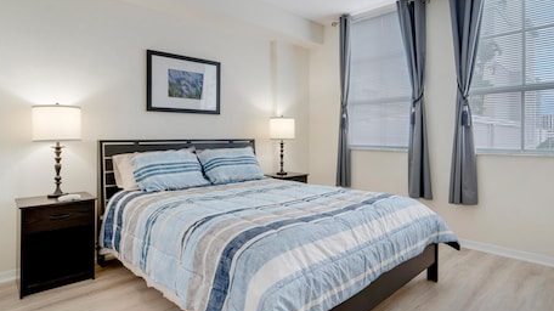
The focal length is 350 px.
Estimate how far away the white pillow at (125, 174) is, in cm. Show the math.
Endpoints: (124, 153), (127, 190)
Real size ≈ 34.0 cm
Size in the image = √((127 - 124)² + (190 - 153)²) = 37 px
Depth = focal length × real size / size in the image = 350 × 34.0 / 37 = 321.6 cm
